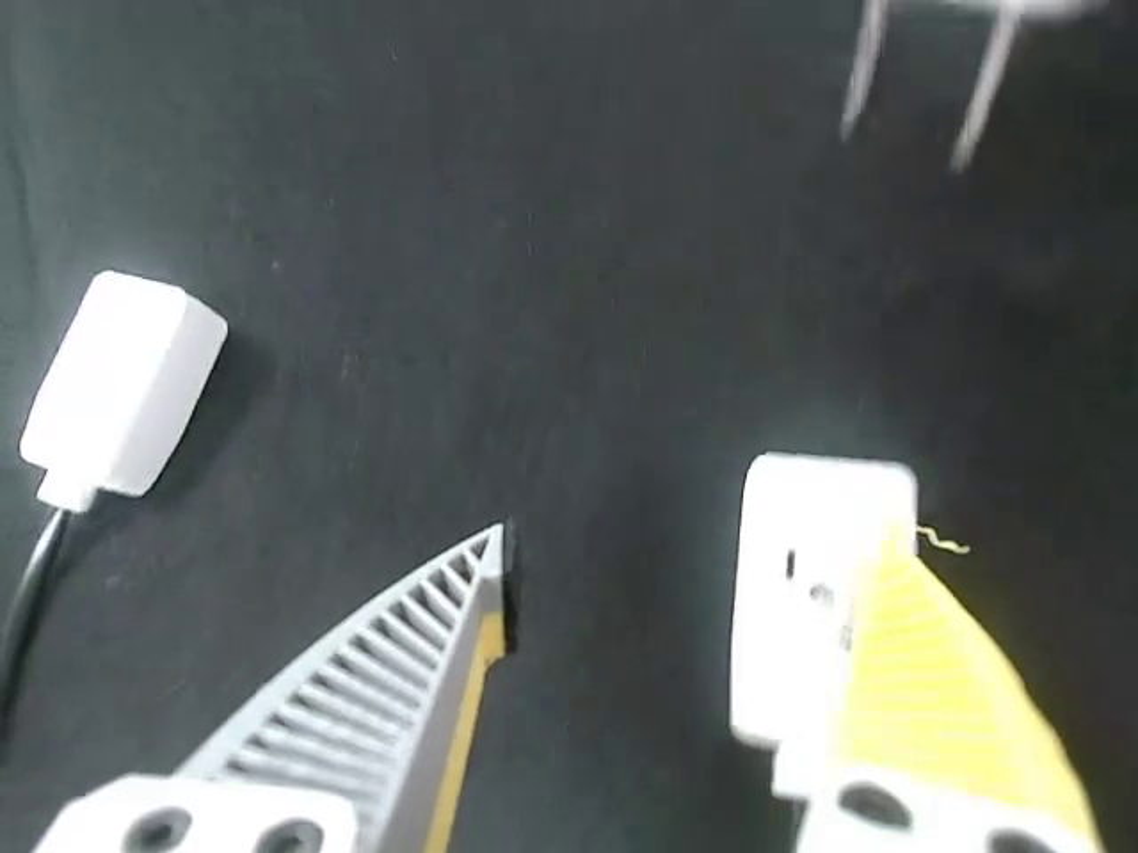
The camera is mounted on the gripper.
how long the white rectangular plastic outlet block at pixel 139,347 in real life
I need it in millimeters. About 59 mm.
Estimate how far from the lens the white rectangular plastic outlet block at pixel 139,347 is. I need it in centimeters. About 19.6 cm.
